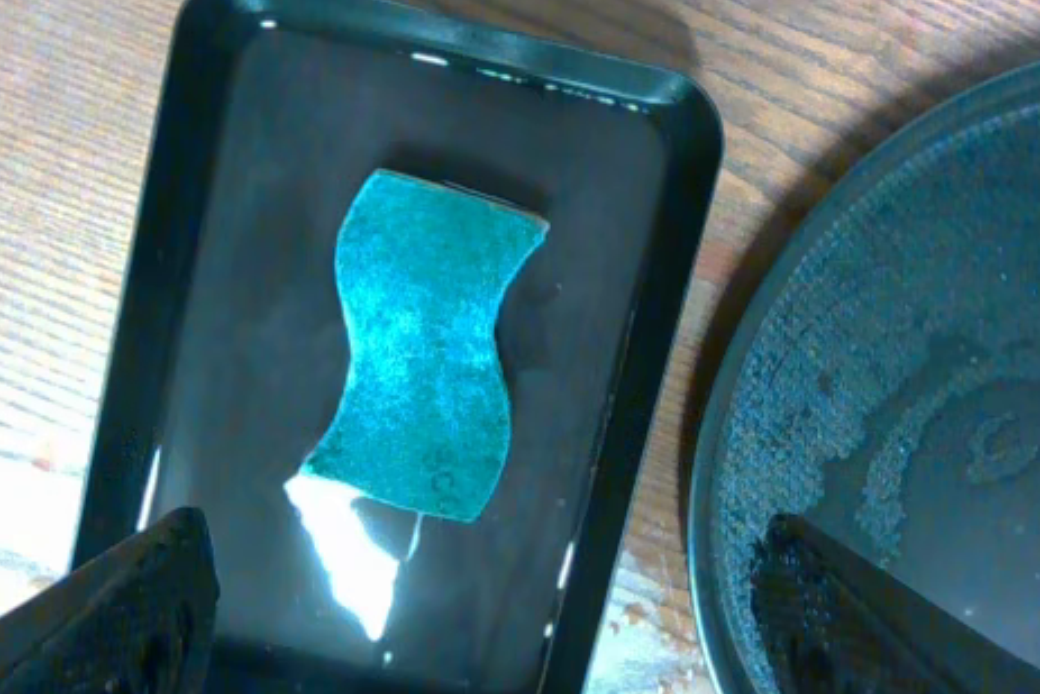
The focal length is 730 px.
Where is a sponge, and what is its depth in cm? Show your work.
Location: (425, 347)
Edges: (394, 508), (450, 187)
Apparent size = √((450 − 394)² + (508 − 187)²) = 326 px
Real size ≈ 11.7 cm
Depth = focal length × real size ÷ apparent size = 730 × 11.7 ÷ 326 = 26.2 cm
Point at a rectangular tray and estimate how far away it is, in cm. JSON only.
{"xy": [212, 225], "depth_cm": 28.2}
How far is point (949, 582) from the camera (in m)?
0.303
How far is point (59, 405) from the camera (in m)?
0.290
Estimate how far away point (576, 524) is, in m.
0.297
